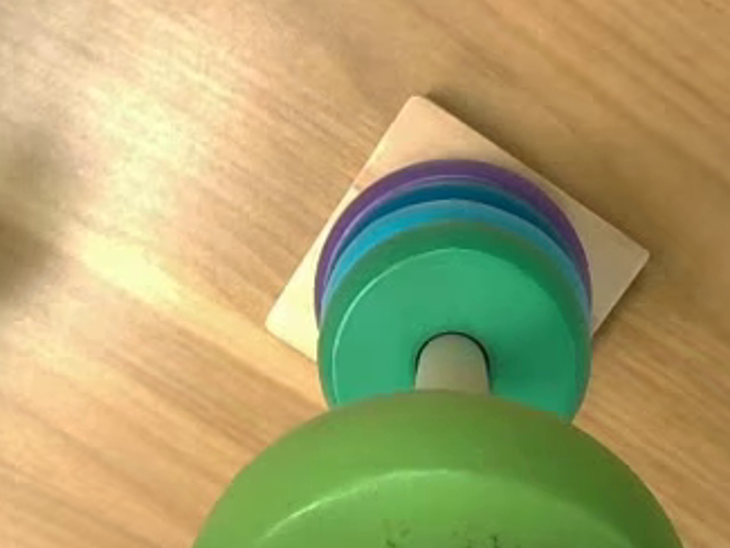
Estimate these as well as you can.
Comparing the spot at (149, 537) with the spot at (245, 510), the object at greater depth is the spot at (149, 537).
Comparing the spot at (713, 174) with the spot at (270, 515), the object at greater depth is the spot at (713, 174).
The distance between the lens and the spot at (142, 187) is 0.284 meters.
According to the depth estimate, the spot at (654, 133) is 0.263 meters from the camera.
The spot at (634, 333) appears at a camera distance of 0.275 meters.
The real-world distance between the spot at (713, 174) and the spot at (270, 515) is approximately 0.224 meters.
